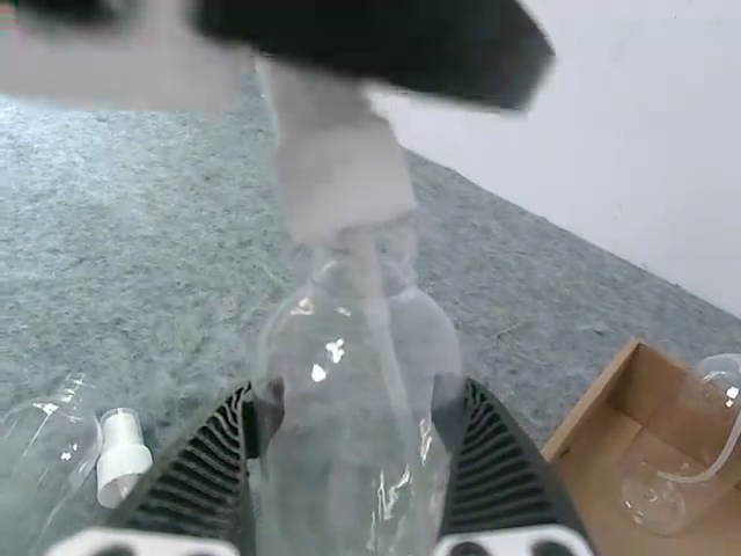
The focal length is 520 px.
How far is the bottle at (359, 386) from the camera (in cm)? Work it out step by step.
Real size ≈ 4.5 cm
Edges: (256, 386), (461, 386)
Size in the image = 461 − 256 = 205 px
Depth = focal length × real size ÷ size in the image = 520 × 4.5 ÷ 205 = 11.4 cm
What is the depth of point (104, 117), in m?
0.453
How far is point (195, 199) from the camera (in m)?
0.388
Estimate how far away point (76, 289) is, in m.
0.303
